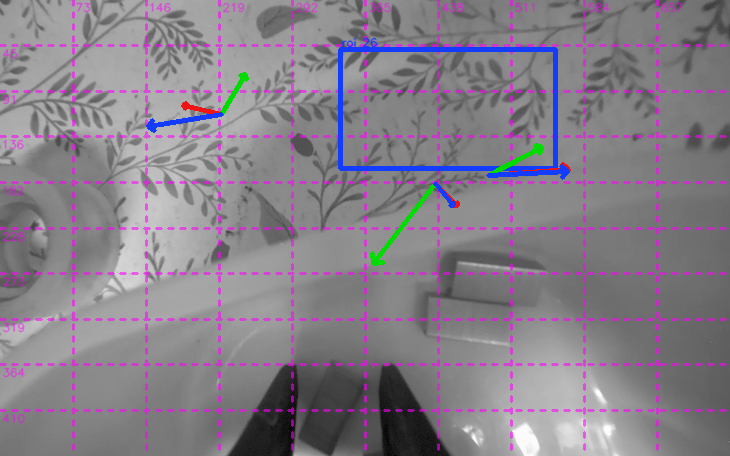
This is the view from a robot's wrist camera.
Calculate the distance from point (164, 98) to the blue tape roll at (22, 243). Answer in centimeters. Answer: 8 cm
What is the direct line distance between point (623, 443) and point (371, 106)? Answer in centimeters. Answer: 13 cm
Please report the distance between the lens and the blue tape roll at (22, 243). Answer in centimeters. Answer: 9 cm
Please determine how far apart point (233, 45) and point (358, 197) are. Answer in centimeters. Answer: 8 cm
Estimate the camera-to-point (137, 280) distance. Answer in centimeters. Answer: 10 cm
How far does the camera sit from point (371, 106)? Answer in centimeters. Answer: 10 cm
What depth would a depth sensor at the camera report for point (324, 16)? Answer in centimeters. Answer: 11 cm
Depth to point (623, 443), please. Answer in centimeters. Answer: 10 cm
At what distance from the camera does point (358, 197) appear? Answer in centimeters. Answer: 10 cm
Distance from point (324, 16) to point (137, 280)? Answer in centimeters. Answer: 12 cm
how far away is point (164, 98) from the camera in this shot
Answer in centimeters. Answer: 10 cm
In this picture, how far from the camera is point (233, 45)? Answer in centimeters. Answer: 11 cm
